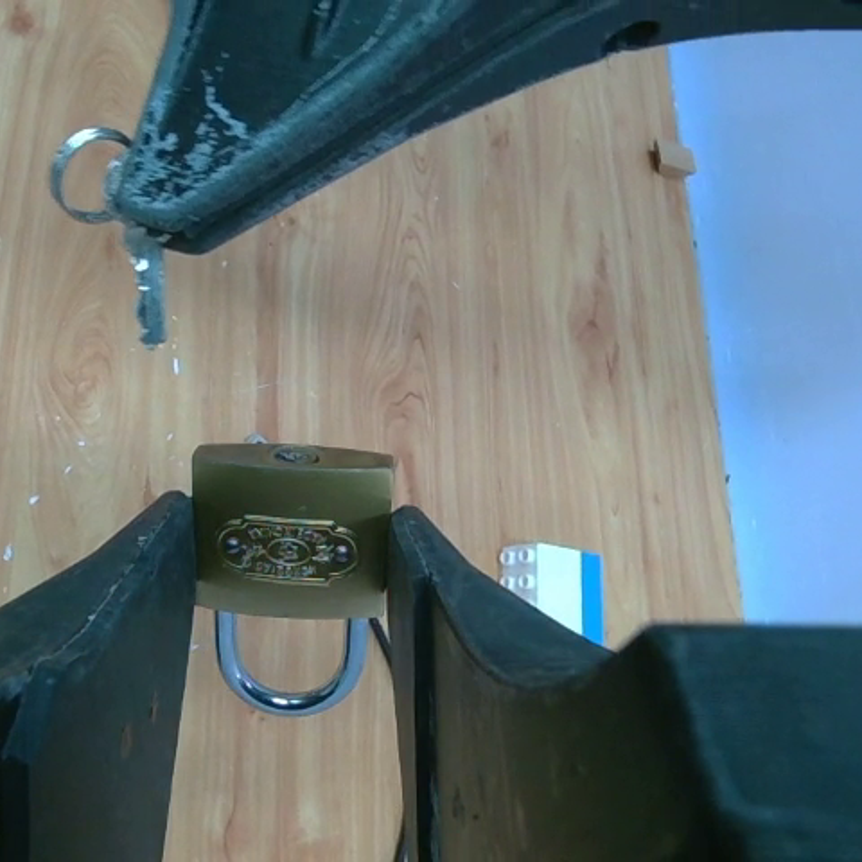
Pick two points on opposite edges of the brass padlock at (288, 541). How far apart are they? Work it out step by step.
Real span ≈ 3.1 cm
Edge pixels: (285, 616), (294, 445)
Apparent span = √((294 − 285)² + (616 − 445)²) = 171 px
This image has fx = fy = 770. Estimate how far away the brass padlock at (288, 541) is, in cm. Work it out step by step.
Depth = focal length × real span / apparent span = 770 × 3.1 / 171 = 14.0 cm
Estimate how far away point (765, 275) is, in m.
0.667
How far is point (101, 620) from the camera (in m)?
0.091
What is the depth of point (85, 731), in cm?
8.7
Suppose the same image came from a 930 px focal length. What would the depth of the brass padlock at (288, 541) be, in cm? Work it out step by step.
Depth = focal length × real span / apparent span = 930 × 3.1 / 171 = 16.9 cm
